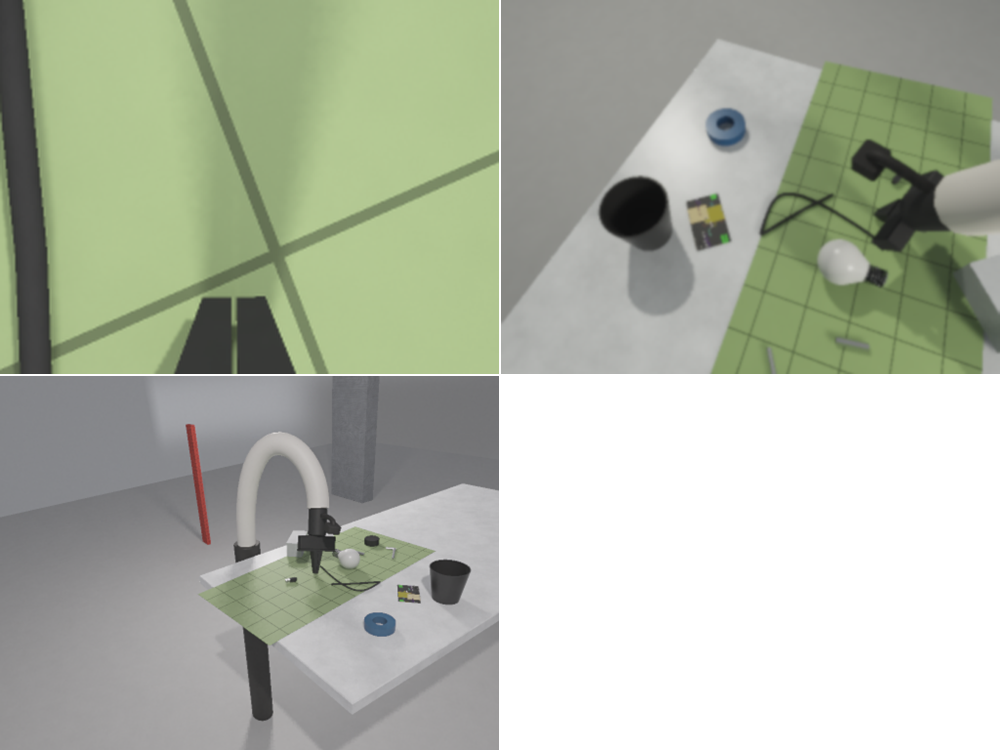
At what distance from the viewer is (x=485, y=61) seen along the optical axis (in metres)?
0.151

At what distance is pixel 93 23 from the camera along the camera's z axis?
0.438 feet

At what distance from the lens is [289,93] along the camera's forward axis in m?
0.143

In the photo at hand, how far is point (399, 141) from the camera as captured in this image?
148 mm

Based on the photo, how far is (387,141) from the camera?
0.148m

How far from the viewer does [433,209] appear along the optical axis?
0.496 feet

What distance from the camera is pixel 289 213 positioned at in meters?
0.144
